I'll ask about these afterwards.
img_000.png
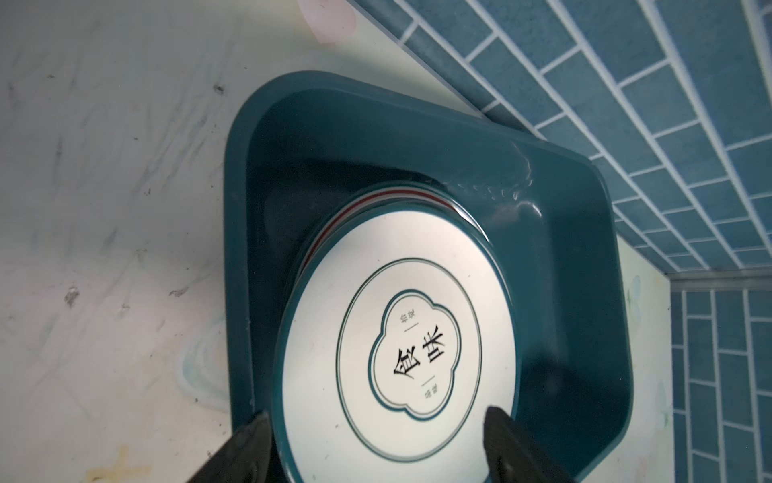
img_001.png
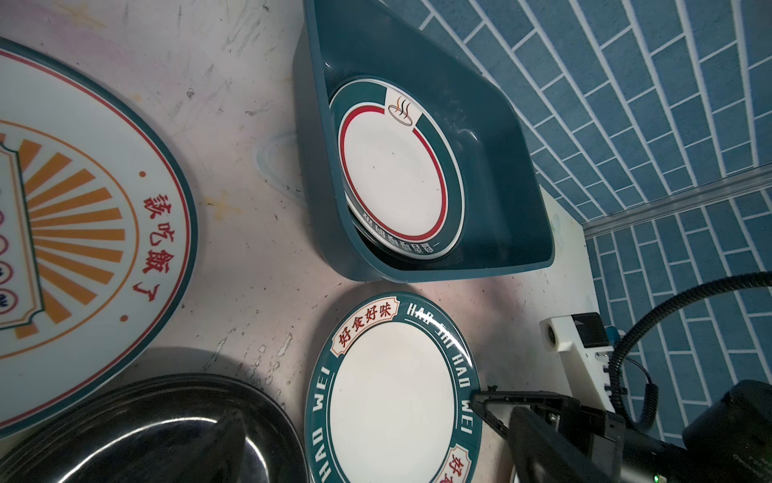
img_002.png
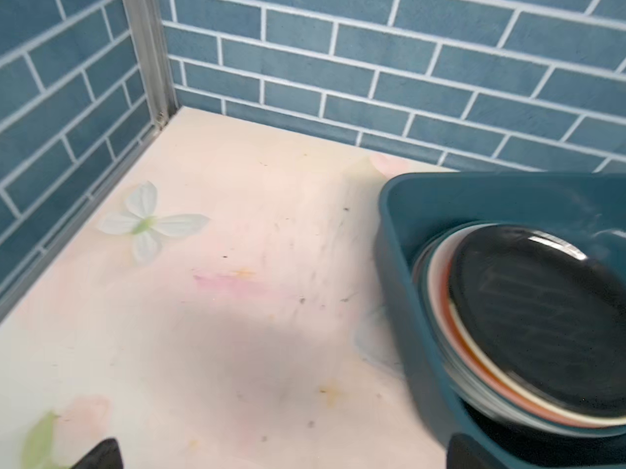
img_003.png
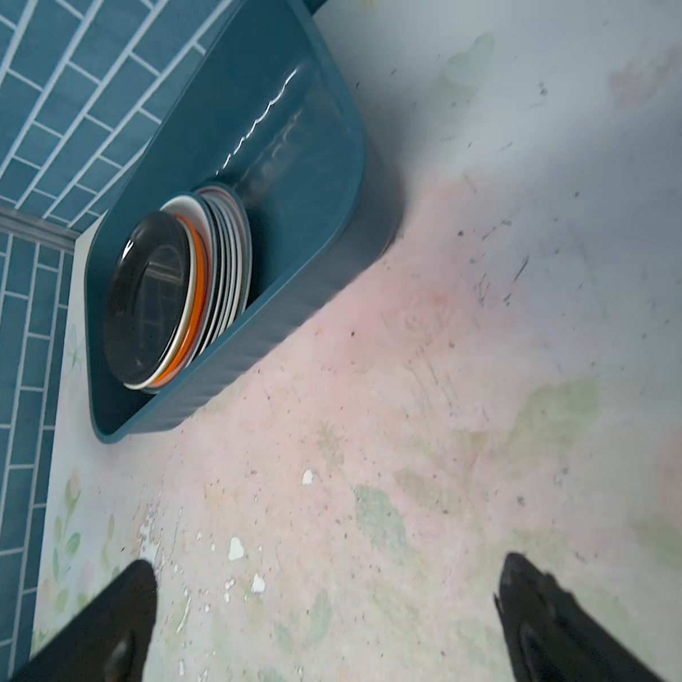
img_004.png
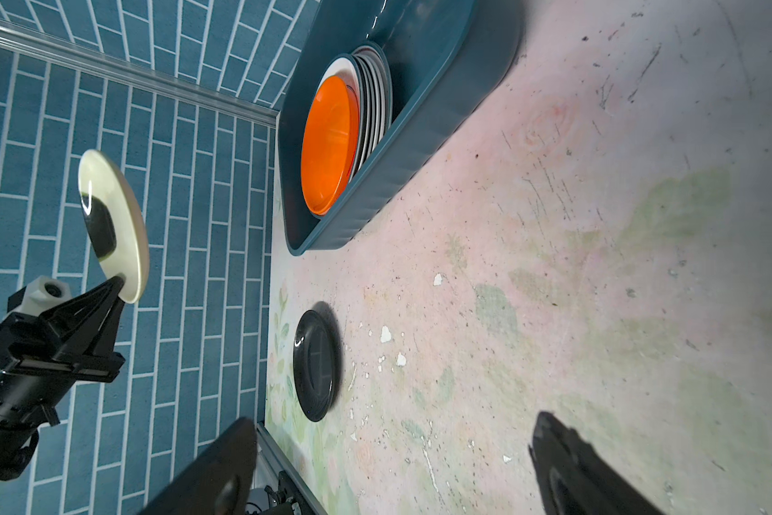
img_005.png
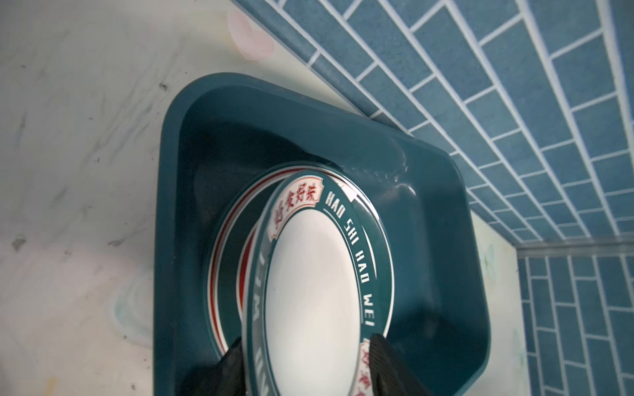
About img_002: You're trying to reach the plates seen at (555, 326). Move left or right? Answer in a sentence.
To bring the tool in line with the plates seen at (555, 326), nudge it right.
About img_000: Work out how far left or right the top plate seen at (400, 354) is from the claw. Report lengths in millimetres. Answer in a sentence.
Compared with the fingertips, the top plate seen at (400, 354) sits off to the side by 17mm to the right.
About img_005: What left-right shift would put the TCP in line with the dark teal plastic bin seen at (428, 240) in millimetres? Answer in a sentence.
The lateral offset of the dark teal plastic bin seen at (428, 240) from the gripper fingertips is 185mm to the right.
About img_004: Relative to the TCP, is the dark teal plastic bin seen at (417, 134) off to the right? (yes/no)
Yes.
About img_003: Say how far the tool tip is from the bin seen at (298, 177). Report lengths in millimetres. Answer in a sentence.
The gap from the gripper tips to the bin seen at (298, 177) is around 322mm.
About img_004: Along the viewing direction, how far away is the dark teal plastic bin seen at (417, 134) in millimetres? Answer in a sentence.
The depth of the dark teal plastic bin seen at (417, 134) is 248mm.
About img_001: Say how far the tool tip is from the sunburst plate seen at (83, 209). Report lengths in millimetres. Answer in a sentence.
The Euclidean distance from the gripper fingertips to the sunburst plate seen at (83, 209) is 192mm.
